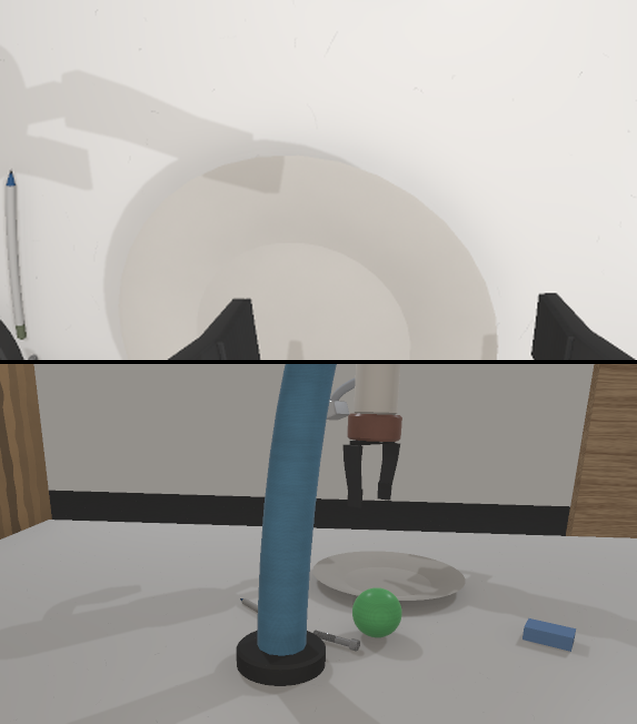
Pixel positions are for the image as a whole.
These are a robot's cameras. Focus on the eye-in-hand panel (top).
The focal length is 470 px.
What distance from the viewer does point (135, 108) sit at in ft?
0.816

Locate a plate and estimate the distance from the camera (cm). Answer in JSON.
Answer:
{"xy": [327, 318], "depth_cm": 24.8}

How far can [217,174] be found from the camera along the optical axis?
0.230 m

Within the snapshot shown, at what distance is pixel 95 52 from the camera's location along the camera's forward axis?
0.810 feet

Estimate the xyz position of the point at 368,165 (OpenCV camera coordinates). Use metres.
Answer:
(0.025, -0.007, 0.233)

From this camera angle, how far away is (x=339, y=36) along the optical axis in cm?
22.4

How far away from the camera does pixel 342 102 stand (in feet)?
0.754

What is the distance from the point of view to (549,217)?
0.727ft

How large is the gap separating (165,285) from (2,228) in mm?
147

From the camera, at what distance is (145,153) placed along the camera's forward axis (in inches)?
9.95

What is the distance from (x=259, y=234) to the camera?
0.797 ft

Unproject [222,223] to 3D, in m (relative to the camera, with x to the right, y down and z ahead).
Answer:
(-0.051, 0.022, 0.241)

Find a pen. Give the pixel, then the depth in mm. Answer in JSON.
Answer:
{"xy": [15, 255], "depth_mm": 278}
